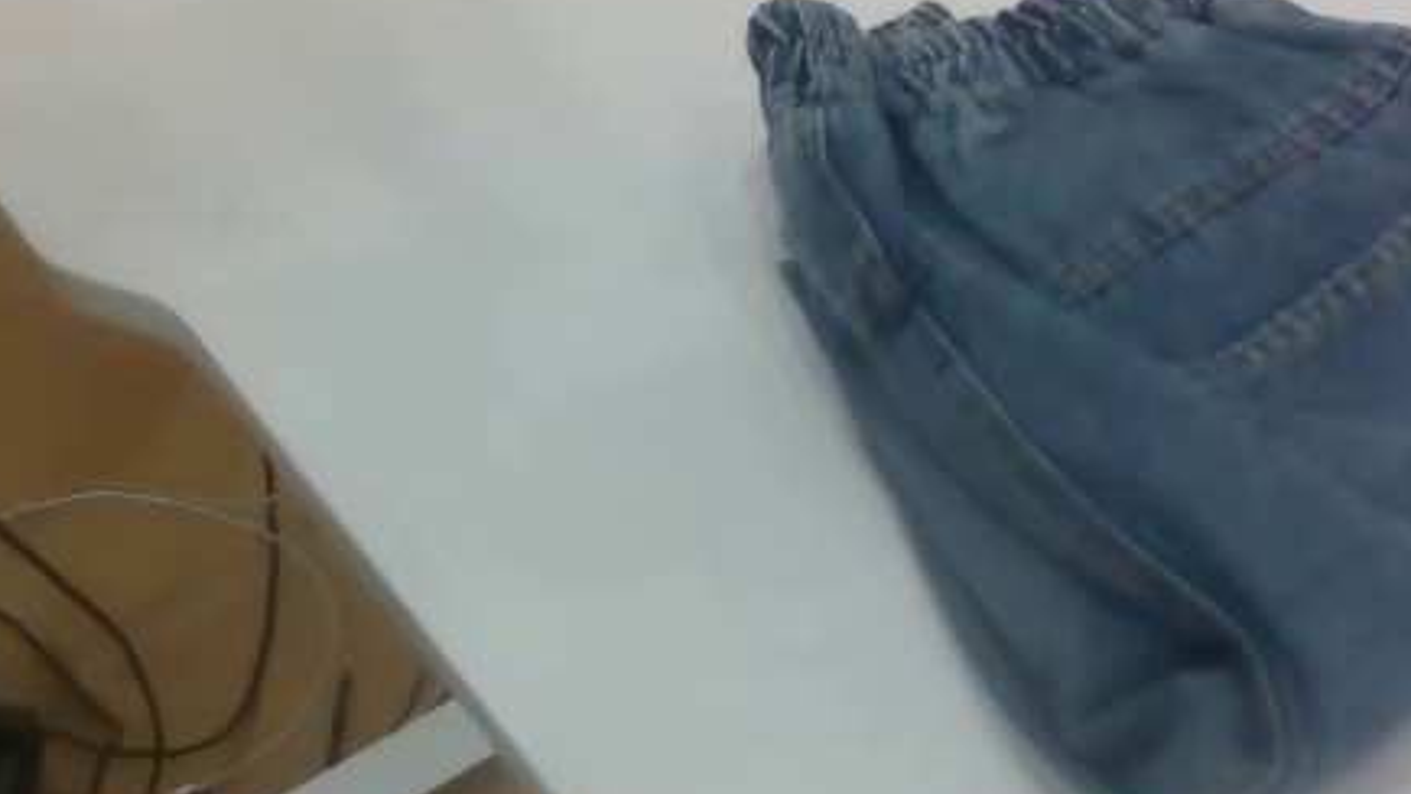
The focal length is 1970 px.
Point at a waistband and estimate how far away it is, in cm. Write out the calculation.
Location: (924, 60)
Edge pixels: (754, 66), (1206, 13)
Size in the image = √((1206 − 754)² + (66 − 13)²) = 455 px
Real size ≈ 13.5 cm
Depth = focal length × real size / size in the image = 1970 × 13.5 / 455 = 58.5 cm
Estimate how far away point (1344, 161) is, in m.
0.55
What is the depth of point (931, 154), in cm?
56.5
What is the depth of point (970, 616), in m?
0.50
